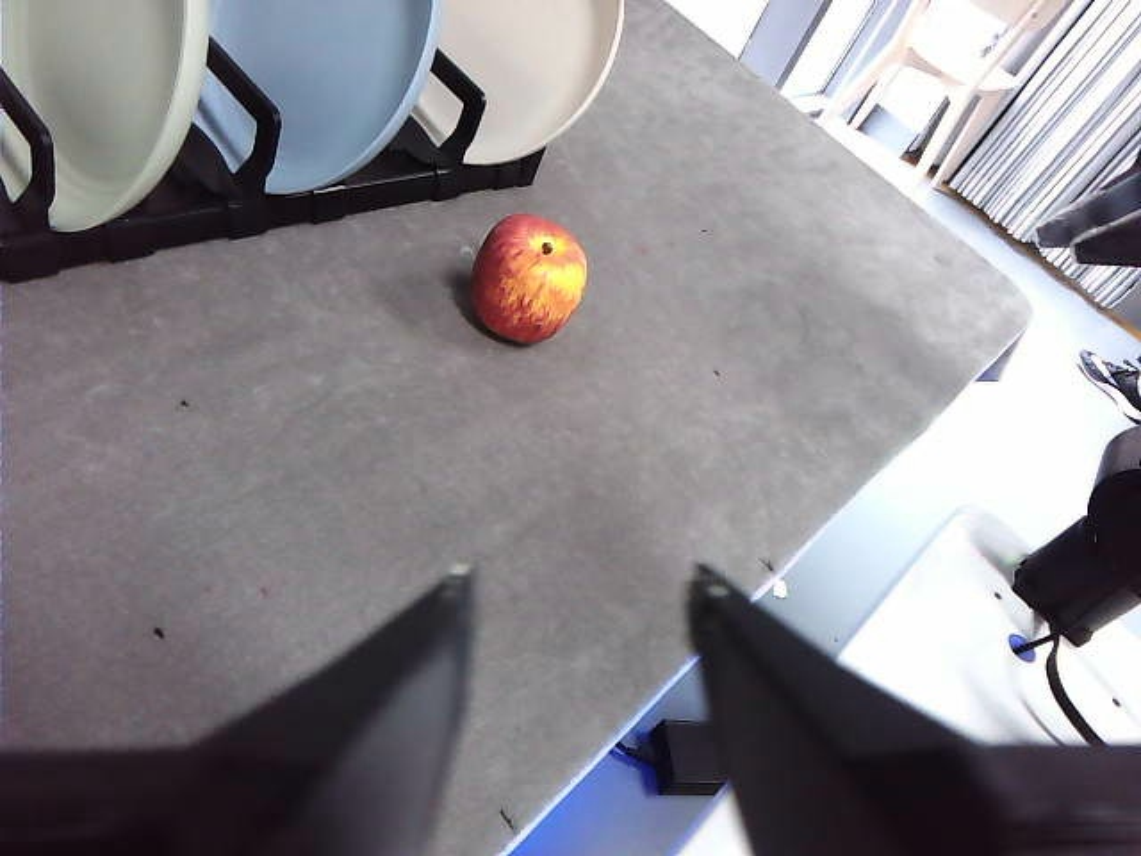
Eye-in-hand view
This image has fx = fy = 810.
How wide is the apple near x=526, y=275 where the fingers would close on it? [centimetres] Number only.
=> 6.9
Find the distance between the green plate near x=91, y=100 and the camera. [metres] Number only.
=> 0.417
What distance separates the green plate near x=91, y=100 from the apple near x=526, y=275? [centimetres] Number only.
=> 24.0
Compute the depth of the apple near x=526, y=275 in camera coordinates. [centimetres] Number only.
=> 47.8
